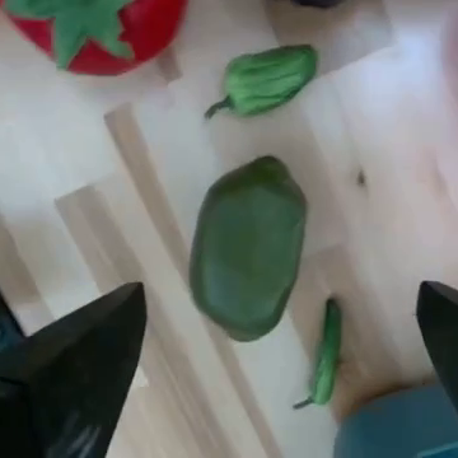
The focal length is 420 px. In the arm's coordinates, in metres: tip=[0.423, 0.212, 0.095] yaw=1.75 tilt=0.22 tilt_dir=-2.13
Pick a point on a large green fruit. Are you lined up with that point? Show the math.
Large green fruit: at (248, 237)
Spot straight below the gripper: (295, 253)
Error right in the picture ≈ -0.018 m
Error up in the picture ≈ 0.006 m
Picture right, in the arm's axes = (cos(yaw), sin(yaw)) = (cos(1.75), sin(1.75)) = (-0.178, 0.984)
Picture up, in the arm's axes = (-sin(yaw), cos(yaw)) = (-0.984, -0.178)
Move = error right * picture right + error up * picture up = -0.018 * (-0.178, 0.984) + 0.006 * (-0.984, -0.178) = (-0.003, -0.019) m
Goal = tip + move = (0.423, 0.212) + (-0.003, -0.019) = (0.420, 0.193) m
Length of the move = sqrt((-0.003)^2 + (-0.019)^2) = 0.019 m
Lined up (within 0.02 m)? 0.019 < 0.02, so yes
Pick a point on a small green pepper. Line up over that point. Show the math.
Small green pepper: at (269, 75)
Spot straight below the gripper: (295, 253)
Error right in the picture ≈ -0.013 m
Error up in the picture ≈ 0.067 m
Picture right, in the arm's axes = (cos(yaw), sin(yaw)) = (cos(1.75), sin(1.75)) = (-0.178, 0.984)
Picture up, in the arm's axes = (-sin(yaw), cos(yaw)) = (-0.984, -0.178)
Move = error right * picture right + error up * picture up = -0.013 * (-0.178, 0.984) + 0.067 * (-0.984, -0.178) = (-0.064, -0.025) m
Goal = tip + move = (0.423, 0.212) + (-0.064, -0.025) = (0.359, 0.187) m
Length of the move = sqrt((-0.064)^2 + (-0.025)^2) = 0.069 m
Lined up to begin with (within 0.02 m)? 0.069 >= 0.02, so no
